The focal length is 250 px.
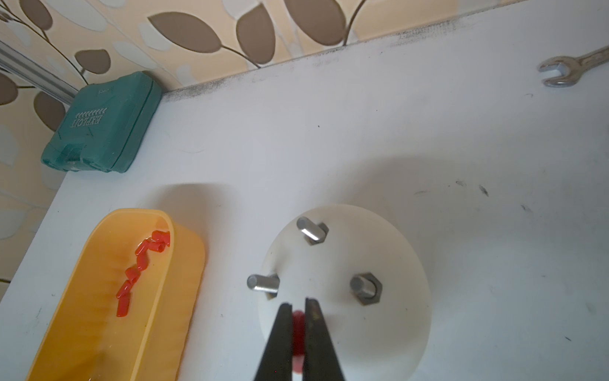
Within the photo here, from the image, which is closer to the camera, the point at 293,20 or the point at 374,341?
the point at 374,341

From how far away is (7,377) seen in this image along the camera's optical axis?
38.5cm

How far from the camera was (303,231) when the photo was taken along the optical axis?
14.8 cm

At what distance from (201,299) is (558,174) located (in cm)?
37.4

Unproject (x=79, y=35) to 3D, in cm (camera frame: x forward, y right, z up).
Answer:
(42.6, -41.4, 26.5)

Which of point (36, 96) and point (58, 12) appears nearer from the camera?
point (58, 12)

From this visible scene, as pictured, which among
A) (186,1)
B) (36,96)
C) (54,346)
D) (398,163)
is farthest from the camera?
(36,96)

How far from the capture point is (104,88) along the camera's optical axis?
501mm

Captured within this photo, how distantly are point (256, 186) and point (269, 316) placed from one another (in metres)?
0.20

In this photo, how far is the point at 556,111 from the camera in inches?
9.17

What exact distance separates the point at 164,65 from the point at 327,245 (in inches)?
19.65

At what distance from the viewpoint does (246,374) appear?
0.835 feet

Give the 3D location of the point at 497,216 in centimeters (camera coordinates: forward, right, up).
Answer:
(22.3, 16.6, -2.0)

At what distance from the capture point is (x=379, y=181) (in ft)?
0.90

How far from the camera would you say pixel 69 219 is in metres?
0.48

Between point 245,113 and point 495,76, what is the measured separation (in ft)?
1.06

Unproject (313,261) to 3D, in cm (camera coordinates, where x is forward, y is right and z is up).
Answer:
(14.4, 0.5, -3.7)

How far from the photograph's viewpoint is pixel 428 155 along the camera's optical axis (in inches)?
10.37

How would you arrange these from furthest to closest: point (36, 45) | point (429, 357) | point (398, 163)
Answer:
point (36, 45) → point (398, 163) → point (429, 357)

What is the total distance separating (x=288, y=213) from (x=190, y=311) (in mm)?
157

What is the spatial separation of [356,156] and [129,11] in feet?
1.38

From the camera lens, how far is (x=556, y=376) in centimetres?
18.0
